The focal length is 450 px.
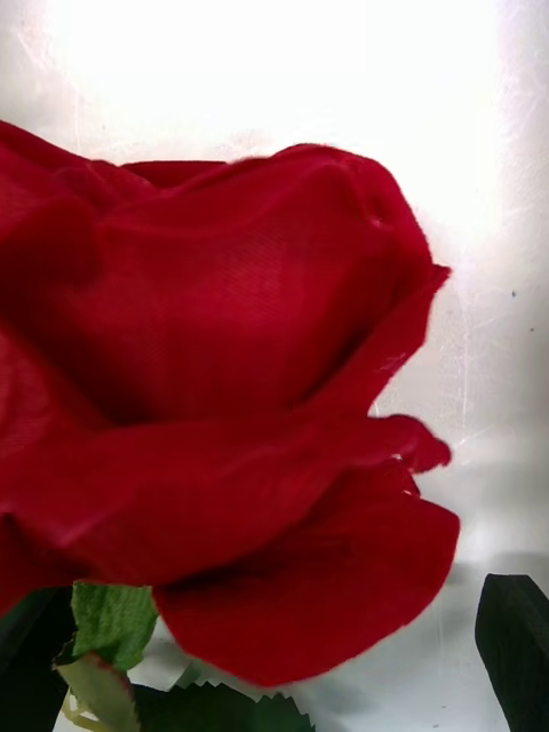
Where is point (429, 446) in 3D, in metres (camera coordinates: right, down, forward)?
(0.037, 0.018, 0.103)

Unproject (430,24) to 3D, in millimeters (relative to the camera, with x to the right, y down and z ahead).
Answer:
(30, -63, 82)

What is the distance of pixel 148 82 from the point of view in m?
0.088

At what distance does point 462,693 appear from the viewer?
0.121 meters

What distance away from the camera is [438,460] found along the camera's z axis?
0.104 m

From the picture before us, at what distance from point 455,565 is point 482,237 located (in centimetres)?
7.8

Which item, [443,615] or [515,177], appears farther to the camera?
[443,615]

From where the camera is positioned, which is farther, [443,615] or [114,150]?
[443,615]

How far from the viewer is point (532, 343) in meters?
0.095

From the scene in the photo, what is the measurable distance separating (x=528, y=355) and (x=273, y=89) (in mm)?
76

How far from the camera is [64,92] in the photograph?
8.9 centimetres

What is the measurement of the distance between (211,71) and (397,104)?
0.120 ft

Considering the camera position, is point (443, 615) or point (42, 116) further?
point (443, 615)

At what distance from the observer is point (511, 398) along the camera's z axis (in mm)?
99

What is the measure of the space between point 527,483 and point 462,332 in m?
0.040

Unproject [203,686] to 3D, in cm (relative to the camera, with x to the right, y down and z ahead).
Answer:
(-1.8, 8.8, 12.2)

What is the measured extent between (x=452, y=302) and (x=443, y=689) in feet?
0.345

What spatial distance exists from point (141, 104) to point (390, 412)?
0.083 metres

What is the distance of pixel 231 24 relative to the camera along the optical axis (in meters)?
0.084

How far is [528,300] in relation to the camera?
93mm

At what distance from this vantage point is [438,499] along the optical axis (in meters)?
0.106
